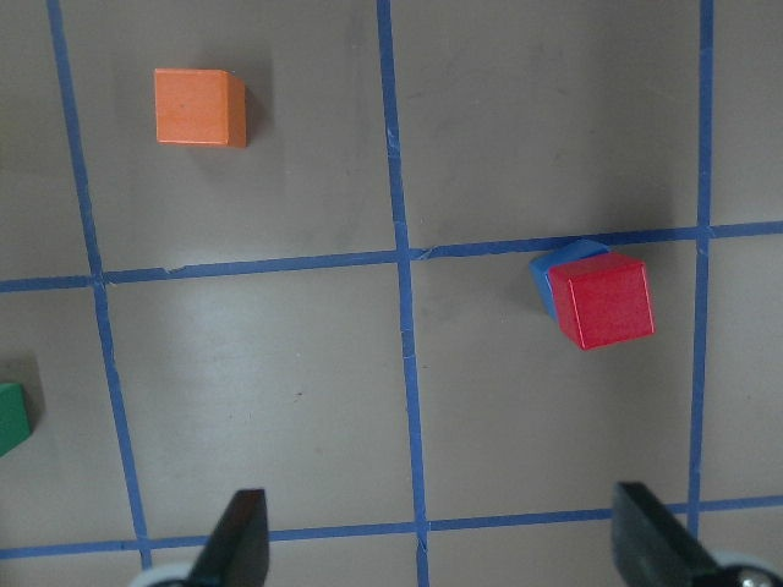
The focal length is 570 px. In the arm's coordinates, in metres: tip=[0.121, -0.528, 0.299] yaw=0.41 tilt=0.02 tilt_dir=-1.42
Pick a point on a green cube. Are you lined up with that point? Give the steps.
Green cube: pixel (15, 427)
Spot straight below the gripper: (411, 318)
Error right in the image ≈ -0.324 m
Error up in the image ≈ -0.081 m
Image right, in the arm's axes = (cos(yaw), sin(yaw)) = (cos(0.41), sin(0.41)) = (0.917, 0.399)
Image up, in the arm's axes = (-sin(yaw), cos(yaw)) = (-0.399, 0.917)
Move = error right * image right + error up * image up = -0.324 * (0.917, 0.399) + (-0.081) * (-0.399, 0.917) = (-0.265, -0.204) m
New position = tip + move = (0.121, -0.528) + (-0.265, -0.204) = (-0.144, -0.732) m
Length of the move = sqrt((-0.265)^2 + (-0.204)^2) = 0.334 m
Lined up (within 0.02 m)? 0.334 >= 0.02, so no
